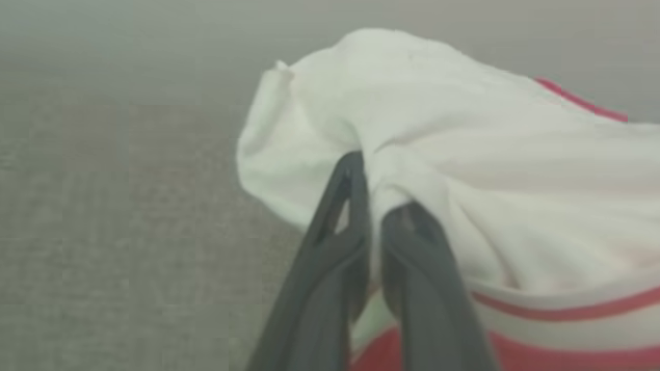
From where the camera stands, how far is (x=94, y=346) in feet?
0.56

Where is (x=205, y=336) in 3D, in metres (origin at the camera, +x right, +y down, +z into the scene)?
(-0.040, 0.049, 0.178)

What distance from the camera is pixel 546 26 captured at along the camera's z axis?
369 millimetres

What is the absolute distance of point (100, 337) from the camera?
0.17 meters

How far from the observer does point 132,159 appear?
8.94 inches

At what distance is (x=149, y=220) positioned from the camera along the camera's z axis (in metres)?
0.21

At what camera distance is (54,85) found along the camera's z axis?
25.3 centimetres

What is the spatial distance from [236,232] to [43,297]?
2.59 inches

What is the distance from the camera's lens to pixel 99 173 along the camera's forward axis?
8.59 inches

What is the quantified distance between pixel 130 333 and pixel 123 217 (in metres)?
0.05

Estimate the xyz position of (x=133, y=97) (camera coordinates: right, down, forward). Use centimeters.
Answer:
(-9.6, -4.4, 25.8)

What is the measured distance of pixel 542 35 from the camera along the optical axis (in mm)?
374

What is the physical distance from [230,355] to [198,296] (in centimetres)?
2.5

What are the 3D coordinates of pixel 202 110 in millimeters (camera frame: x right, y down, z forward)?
(-63, -38, 259)

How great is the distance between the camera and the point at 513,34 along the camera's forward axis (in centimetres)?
37.6
